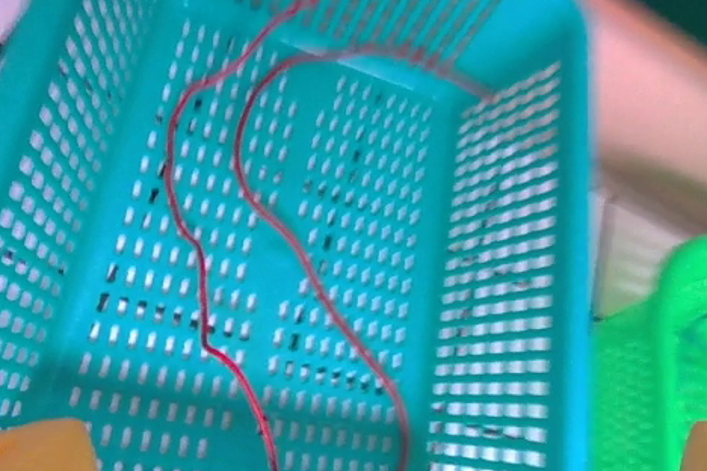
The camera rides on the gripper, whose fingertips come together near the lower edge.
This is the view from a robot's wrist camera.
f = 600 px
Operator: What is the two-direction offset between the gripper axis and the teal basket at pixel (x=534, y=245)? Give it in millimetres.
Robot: Right: 78 mm; down: 73 mm.
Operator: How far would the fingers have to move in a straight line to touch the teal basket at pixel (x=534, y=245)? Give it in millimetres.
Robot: 234 mm.
